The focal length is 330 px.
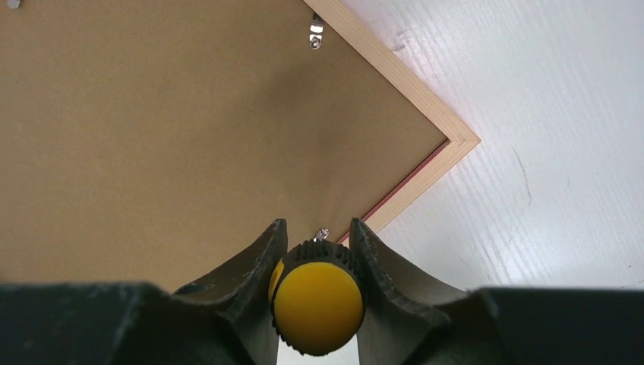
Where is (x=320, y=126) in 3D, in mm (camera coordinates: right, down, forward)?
(1, -39, 234)

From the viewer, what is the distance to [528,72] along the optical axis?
211mm

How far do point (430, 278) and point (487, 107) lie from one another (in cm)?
18.4

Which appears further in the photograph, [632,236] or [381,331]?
[632,236]

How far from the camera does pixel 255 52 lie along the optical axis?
0.221 m

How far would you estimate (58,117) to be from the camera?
0.807ft

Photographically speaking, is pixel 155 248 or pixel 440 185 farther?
pixel 155 248

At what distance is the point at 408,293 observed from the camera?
2.62 inches

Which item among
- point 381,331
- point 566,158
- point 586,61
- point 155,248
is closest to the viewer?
point 381,331

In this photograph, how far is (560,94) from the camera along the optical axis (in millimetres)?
214

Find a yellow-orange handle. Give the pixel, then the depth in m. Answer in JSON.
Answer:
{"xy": [317, 308], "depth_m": 0.088}

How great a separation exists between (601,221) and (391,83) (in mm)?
197

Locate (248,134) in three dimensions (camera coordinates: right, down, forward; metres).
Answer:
(-0.052, -0.035, 0.243)

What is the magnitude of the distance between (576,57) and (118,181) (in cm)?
34.8

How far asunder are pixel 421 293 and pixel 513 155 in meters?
0.211

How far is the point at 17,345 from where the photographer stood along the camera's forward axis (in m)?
0.029

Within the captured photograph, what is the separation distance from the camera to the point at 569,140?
8.85 inches

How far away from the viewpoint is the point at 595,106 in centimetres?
21.4
